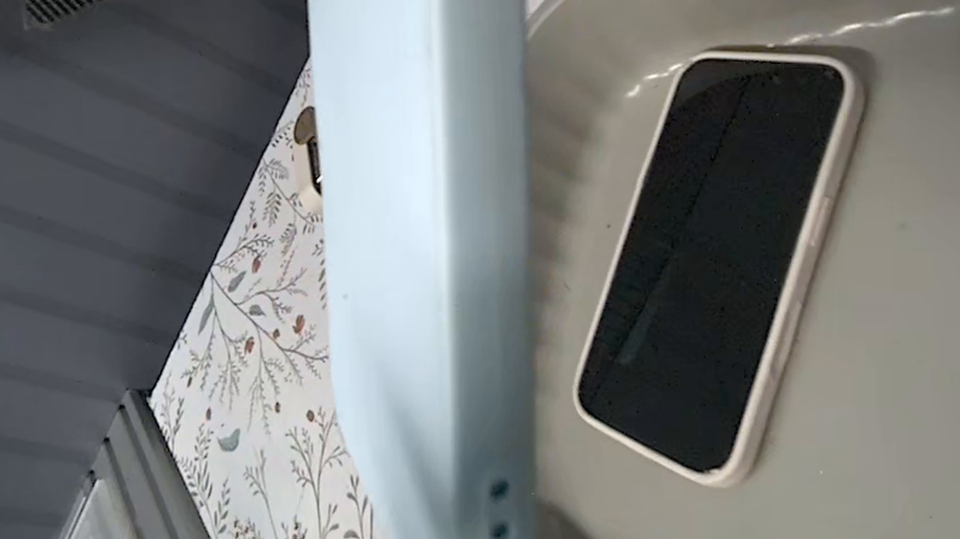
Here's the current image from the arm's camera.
Could a parallel gripper set to 10 cm close around the phone at x=739, y=179?
yes
What is the length of the phone at x=739, y=179 at its widest or tallest, whichever is longer in cm? Just the number.
15.4
From this vantage point, how far off is the phone at x=739, y=179 in cm? Just the number.
31.1
